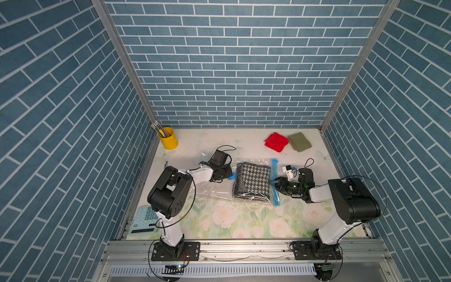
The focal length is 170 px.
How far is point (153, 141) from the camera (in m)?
1.215
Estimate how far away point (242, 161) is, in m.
1.028
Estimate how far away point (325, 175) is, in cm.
99.7
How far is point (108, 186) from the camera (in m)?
0.769
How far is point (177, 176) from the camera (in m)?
0.549
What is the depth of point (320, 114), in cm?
117.4
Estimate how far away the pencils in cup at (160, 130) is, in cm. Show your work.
Endpoints: (153, 123), (168, 137)
Real size ≈ 11.6 cm
Size in the image = √((168 − 153)² + (137 − 123)²) = 21 px
Distance from the camera = focal length × real size / size in the image = 170 × 11.6 / 21 = 93.9 cm
